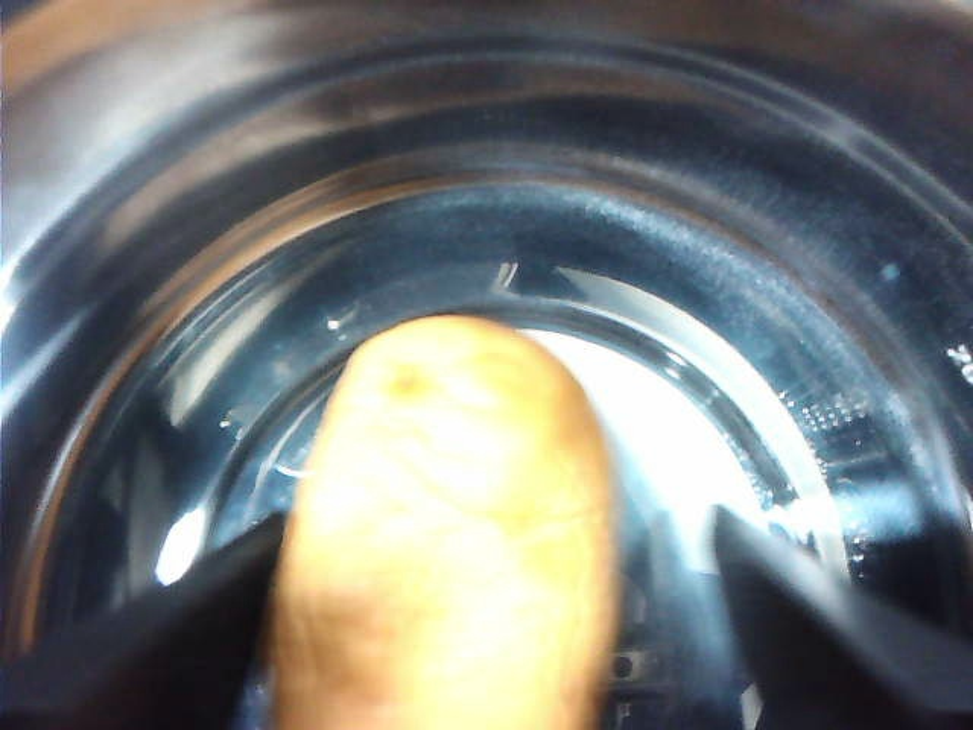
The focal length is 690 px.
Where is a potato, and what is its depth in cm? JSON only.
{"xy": [444, 593], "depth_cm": 8.8}
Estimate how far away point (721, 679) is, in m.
0.127
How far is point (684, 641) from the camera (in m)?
0.131
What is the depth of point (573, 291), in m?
0.142
